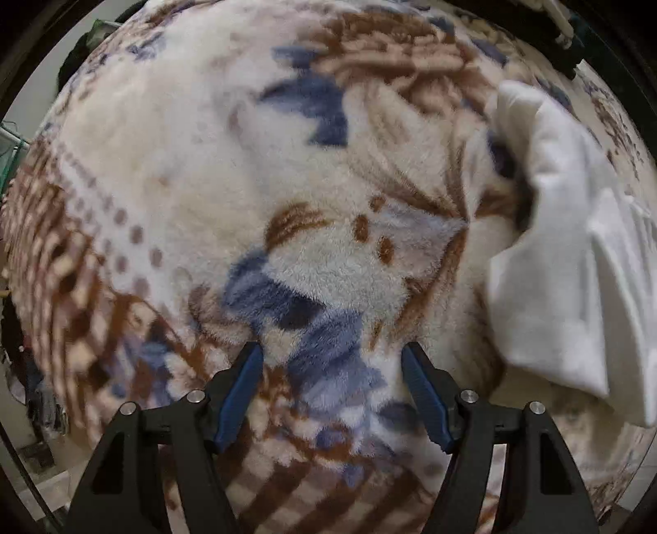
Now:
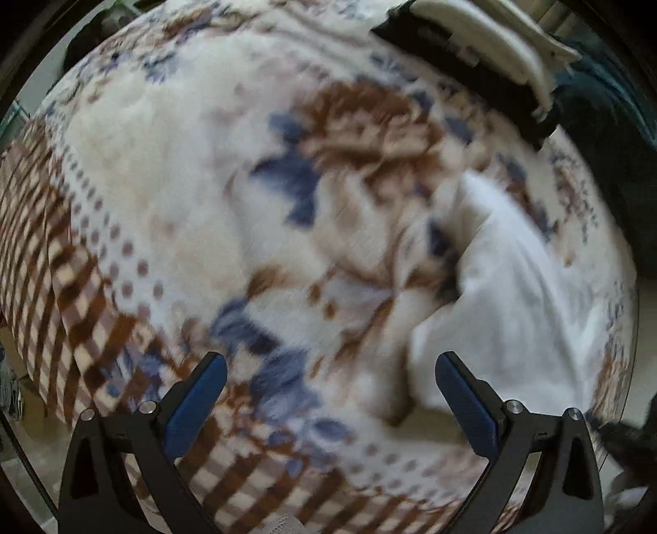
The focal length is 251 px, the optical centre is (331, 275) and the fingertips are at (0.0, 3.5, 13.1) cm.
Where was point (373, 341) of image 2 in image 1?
[445, 291]
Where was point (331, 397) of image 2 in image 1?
[396, 373]
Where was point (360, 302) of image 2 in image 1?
[422, 239]
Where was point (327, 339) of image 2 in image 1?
[384, 294]
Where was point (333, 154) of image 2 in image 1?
[355, 70]
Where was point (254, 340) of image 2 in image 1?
[286, 306]
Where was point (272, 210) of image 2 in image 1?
[289, 136]
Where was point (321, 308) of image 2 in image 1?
[371, 252]
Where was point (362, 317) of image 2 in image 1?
[427, 260]
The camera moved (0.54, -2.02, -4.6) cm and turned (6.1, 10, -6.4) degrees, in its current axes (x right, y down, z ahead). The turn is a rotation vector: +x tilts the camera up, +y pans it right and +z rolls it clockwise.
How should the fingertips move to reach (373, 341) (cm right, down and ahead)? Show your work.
Same point in image 1: (445, 291)
Lens distortion: too large to triangulate
Depth ≈ 15.3 cm
Right of the camera ≈ 2.7 cm
Down from the camera ≈ 4.2 cm
Offset = (right, down, depth) - fingertips = (2.7, 4.2, 15.3) - (0.0, 3.5, 13.1) = (2.7, 0.7, 2.2) cm
Is that point where the fingertips would close? no
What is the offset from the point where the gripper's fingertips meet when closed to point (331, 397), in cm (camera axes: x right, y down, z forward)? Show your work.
Same point in image 1: (396, 373)
Lens distortion: too large to triangulate
Depth ≈ 14.1 cm
Right of the camera ≈ 0.0 cm
Down from the camera ≈ 7.5 cm
Offset = (right, down, depth) - fingertips = (0.0, 7.5, 14.1) - (0.0, 3.5, 13.1) = (0.0, 4.0, 1.0) cm
Is that point where the fingertips would close? no
